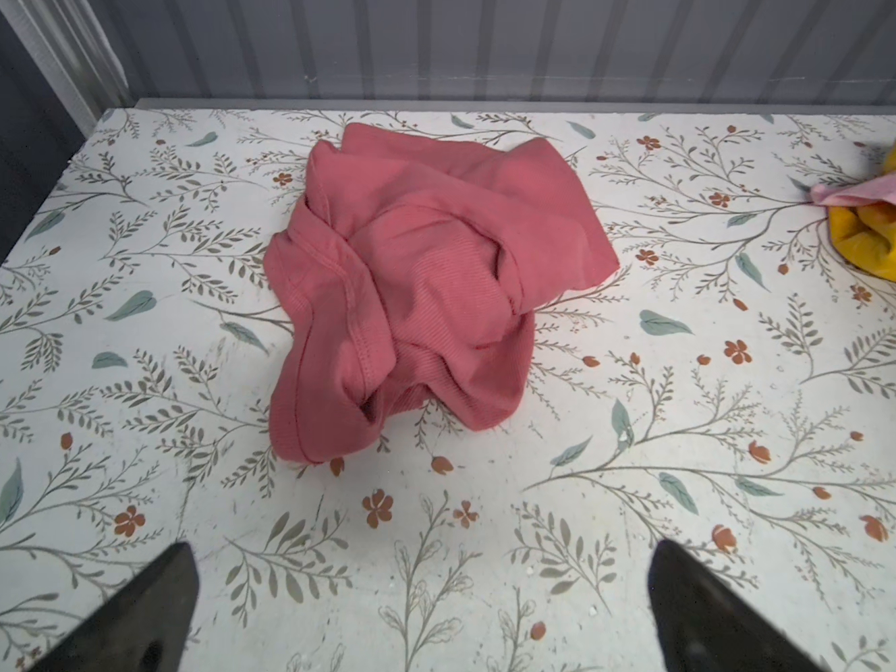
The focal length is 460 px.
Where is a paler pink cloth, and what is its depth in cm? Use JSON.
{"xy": [436, 236], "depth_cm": 23.7}
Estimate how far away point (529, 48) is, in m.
0.427
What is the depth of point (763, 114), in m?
0.415
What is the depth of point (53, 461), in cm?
25.1
